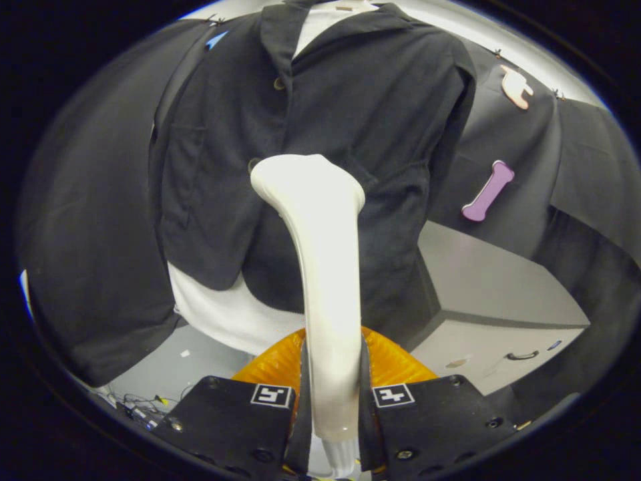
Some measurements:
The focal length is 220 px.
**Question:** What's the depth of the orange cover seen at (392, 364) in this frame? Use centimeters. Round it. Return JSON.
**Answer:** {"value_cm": 9}

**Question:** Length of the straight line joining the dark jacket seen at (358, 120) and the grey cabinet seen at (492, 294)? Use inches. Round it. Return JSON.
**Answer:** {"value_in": 11}

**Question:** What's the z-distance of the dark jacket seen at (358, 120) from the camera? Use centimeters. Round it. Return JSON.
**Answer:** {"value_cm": 18}

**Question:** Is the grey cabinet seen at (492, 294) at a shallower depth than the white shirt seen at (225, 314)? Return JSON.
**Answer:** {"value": true}

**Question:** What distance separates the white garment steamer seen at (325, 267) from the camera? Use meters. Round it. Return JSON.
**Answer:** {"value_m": 0.12}

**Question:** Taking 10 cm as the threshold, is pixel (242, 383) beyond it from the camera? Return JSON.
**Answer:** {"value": false}

